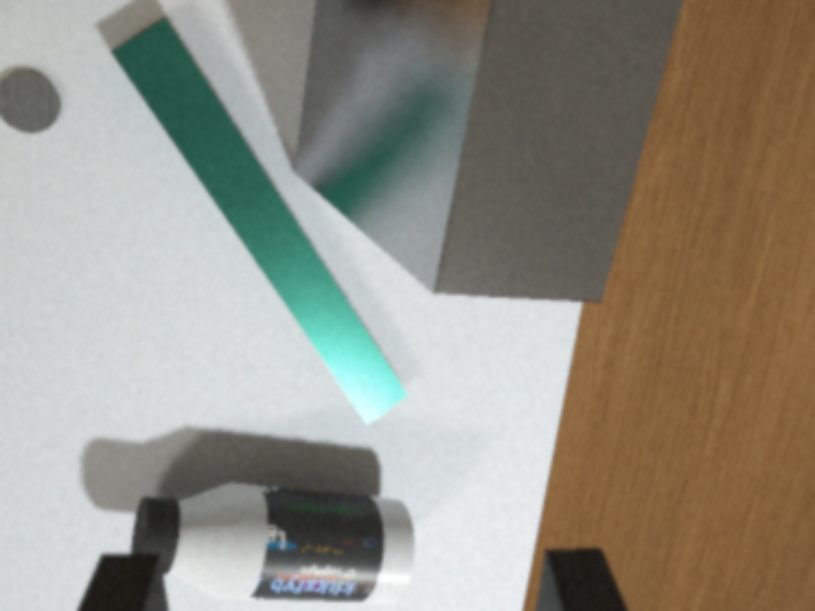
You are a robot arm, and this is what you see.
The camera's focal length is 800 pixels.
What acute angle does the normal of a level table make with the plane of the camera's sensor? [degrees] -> Roughly 60°
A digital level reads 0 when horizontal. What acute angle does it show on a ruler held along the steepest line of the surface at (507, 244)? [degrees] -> Roughly 0°
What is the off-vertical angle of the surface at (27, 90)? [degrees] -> Roughly 90°
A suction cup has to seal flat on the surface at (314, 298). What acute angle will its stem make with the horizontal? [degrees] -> Roughly 90°
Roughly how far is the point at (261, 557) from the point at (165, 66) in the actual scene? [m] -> Roughly 0.188m
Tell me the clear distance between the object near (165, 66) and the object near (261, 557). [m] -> Roughly 0.033m
